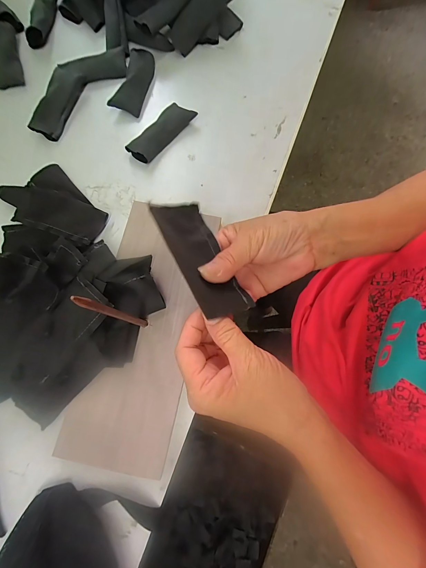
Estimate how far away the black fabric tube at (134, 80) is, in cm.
40.7
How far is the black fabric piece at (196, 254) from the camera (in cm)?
23.0
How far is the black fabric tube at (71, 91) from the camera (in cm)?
40.9
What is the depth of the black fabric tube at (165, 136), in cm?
38.9
